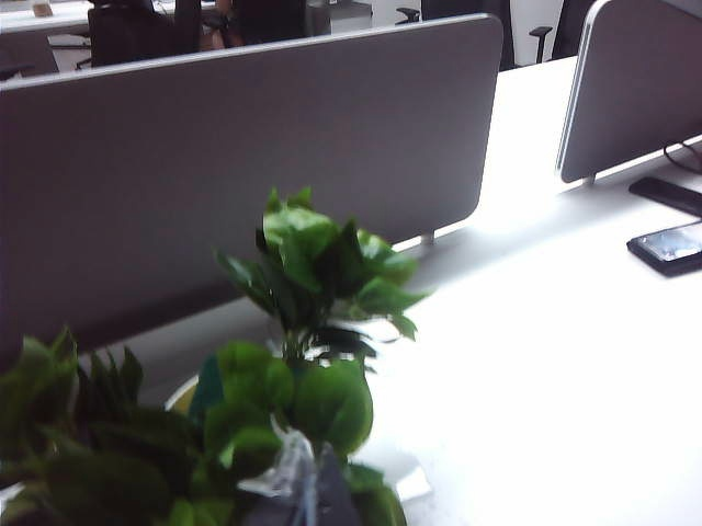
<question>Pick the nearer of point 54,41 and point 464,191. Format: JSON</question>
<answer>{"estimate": "point 464,191"}</answer>
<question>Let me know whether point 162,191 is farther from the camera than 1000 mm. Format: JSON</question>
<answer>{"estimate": false}</answer>
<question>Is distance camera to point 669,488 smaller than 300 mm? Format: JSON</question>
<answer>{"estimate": false}</answer>
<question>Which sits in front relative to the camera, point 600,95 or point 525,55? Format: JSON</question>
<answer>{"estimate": "point 600,95"}</answer>
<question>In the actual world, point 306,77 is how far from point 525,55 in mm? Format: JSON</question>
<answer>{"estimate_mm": 3574}</answer>
